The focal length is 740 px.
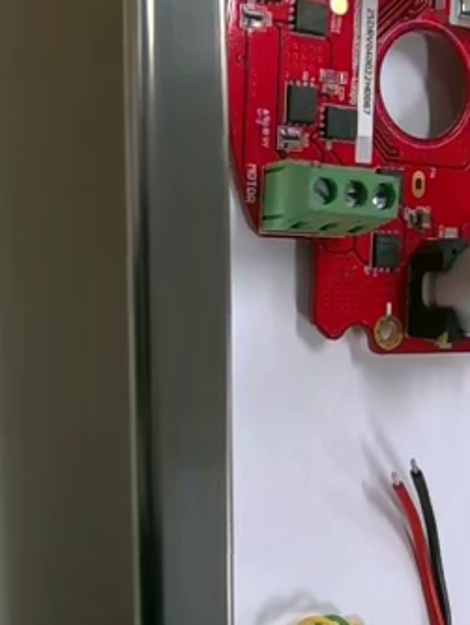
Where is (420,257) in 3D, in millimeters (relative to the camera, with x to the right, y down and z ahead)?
(40, -12, 163)

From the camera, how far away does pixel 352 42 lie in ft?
0.499

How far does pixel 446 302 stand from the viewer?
0.160 meters

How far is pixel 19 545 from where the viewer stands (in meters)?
0.119

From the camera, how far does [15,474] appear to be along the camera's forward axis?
0.118 m

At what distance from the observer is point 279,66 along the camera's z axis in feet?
0.473

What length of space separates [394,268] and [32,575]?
0.313 feet

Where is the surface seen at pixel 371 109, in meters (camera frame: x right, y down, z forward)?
(0.028, -0.042, 0.155)

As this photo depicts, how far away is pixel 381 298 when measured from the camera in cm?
16.2

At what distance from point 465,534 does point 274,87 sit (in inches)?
4.77

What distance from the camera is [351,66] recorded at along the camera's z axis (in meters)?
0.152

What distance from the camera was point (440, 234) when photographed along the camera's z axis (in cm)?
16.7
